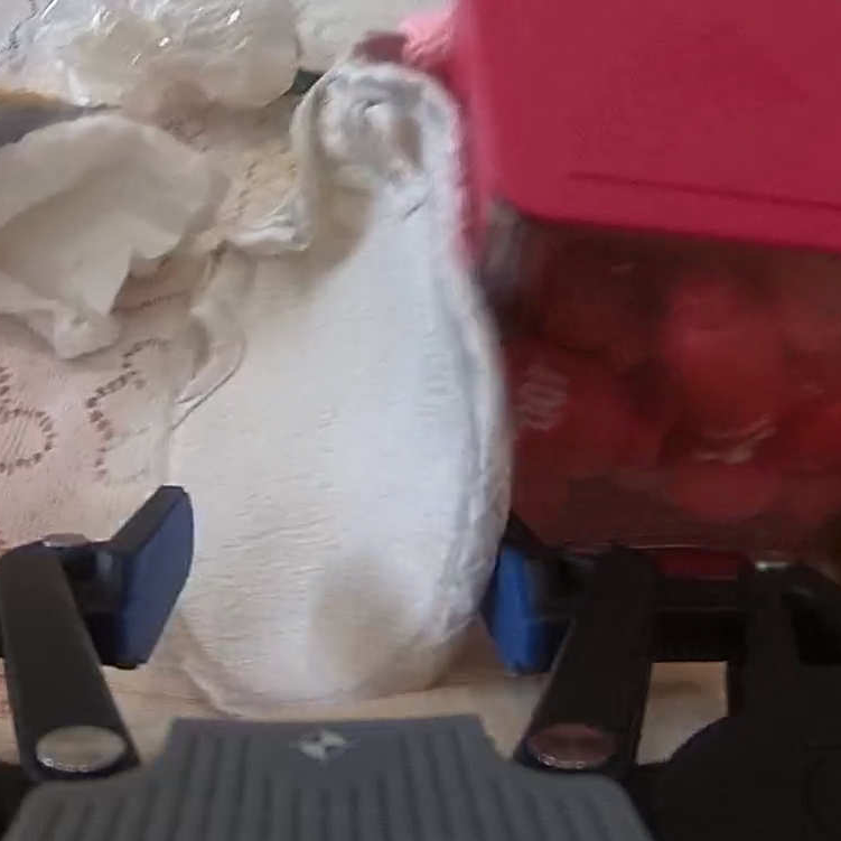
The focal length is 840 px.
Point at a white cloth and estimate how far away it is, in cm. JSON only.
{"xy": [40, 232], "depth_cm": 23.9}
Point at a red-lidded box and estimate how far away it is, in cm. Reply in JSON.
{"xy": [763, 272], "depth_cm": 12.3}
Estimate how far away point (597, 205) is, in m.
0.118
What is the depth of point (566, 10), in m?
0.160
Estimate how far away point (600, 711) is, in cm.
6.1
